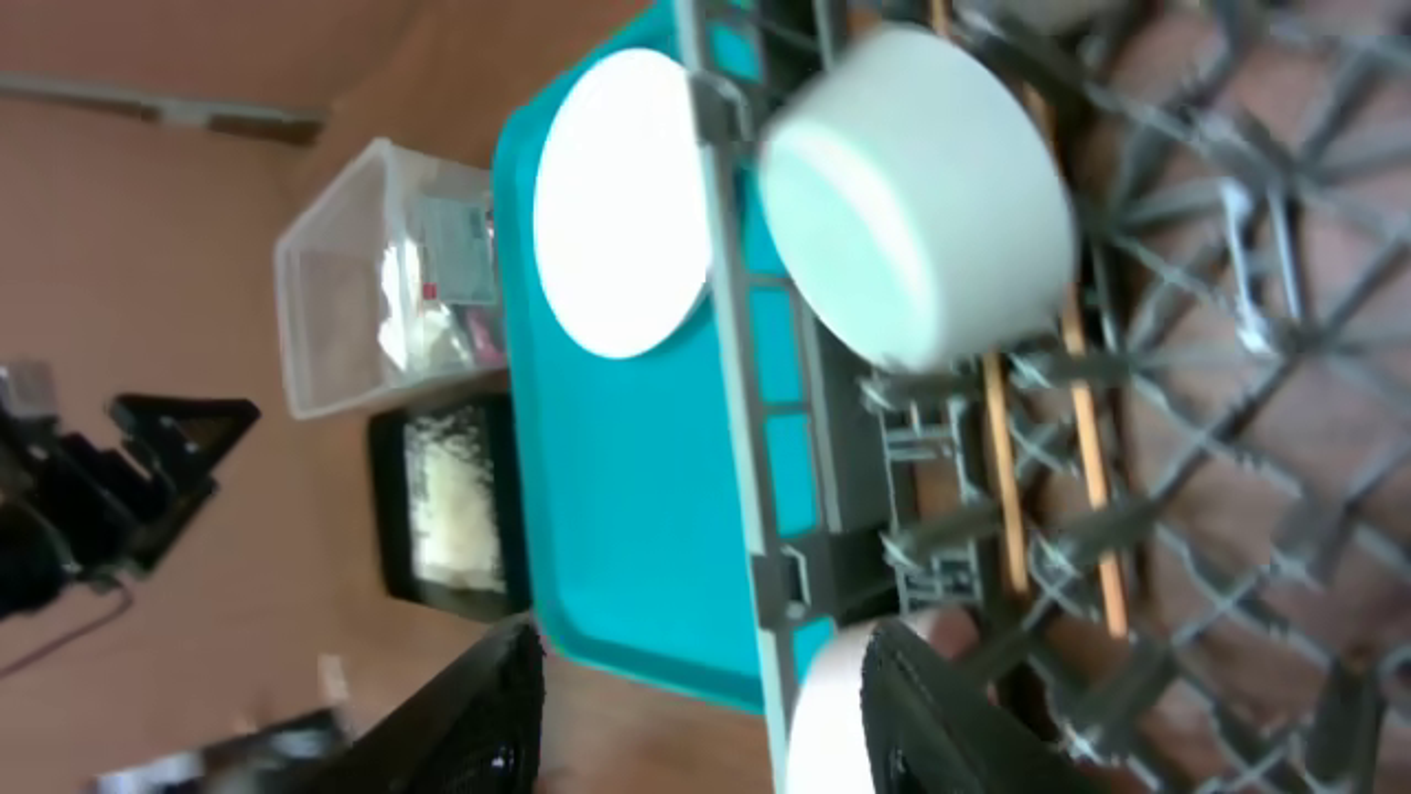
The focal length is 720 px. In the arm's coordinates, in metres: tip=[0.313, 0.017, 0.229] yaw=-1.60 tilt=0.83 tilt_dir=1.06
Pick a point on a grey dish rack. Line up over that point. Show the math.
Grey dish rack: pixel (1257, 508)
Where the gripper would land: (1141, 459)
Offset right in the image ≈ 0.034 m
Offset up in the image ≈ -0.012 m
Image right, in the arm's axes = (cos(yaw), sin(yaw)) = (cos(-1.60), sin(-1.60)) = (-0.029, -1.000)
Image up, in the arm's axes = (-sin(yaw), cos(yaw)) = (1.000, -0.029)
Move = offset right × image right + offset up × image up = 0.034 × (-0.029, -1.000) + (-0.012) × (1.000, -0.029) = (-0.013, -0.034) m
Target = tip + move = (0.313, 0.017) + (-0.013, -0.034) = (0.300, -0.017) m
Distance to move = √((-0.013)² + (-0.034)²) = 0.036 m
Already lined up (within 0.02 m)? 0.036 ≥ 0.02, so no
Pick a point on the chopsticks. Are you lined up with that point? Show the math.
Chopsticks: pixel (1008, 468)
Where the gripper would land: (1141, 459)
Offset right in the image ≈ -0.041 m
Offset up in the image ≈ -0.006 m
Image right, in the arm's axes = (cos(yaw), sin(yaw)) = (cos(-1.60), sin(-1.60)) = (-0.029, -1.000)
Image up, in the arm's axes = (-sin(yaw), cos(yaw)) = (1.000, -0.029)
Move = offset right × image right + offset up × image up = -0.041 × (-0.029, -1.000) + (-0.006) × (1.000, -0.029) = (-0.005, 0.041) m
Target = tip + move = (0.313, 0.017) + (-0.005, 0.041) = (0.308, 0.058) m
Distance to move = √((-0.005)² + 0.041²) = 0.041 m
Lined up (within 0.02 m)? 0.041 ≥ 0.02, so no
